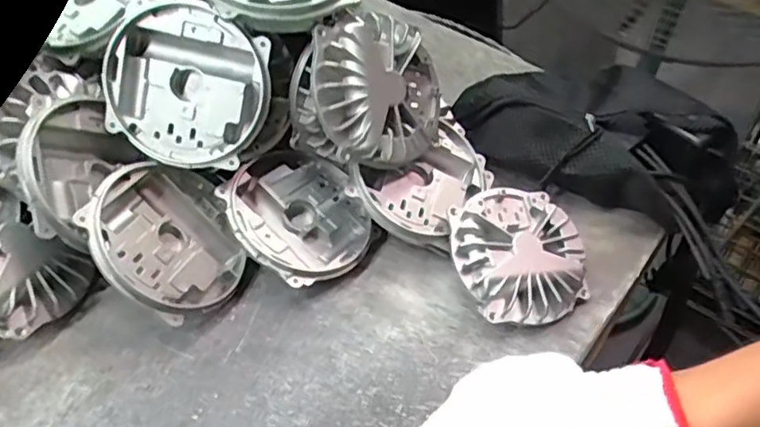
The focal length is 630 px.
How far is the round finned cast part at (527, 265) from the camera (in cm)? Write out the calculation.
Endpoints: (450, 255), (585, 255)
Actual size ≈ 10.3 cm
Size in the image = 585 - 450 = 135 px
Distance from the camera = focal length × actual size / size in the image = 630 × 10.3 / 135 = 48.1 cm
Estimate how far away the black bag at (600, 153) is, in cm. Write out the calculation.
Endpoints: (464, 90), (738, 193)
Actual size ≈ 26.8 cm
Size in the image = √((738 - 464)² + (193 - 90)²) = 293 px
Distance from the camera = focal length × actual size / size in the image = 630 × 26.8 / 293 = 57.6 cm
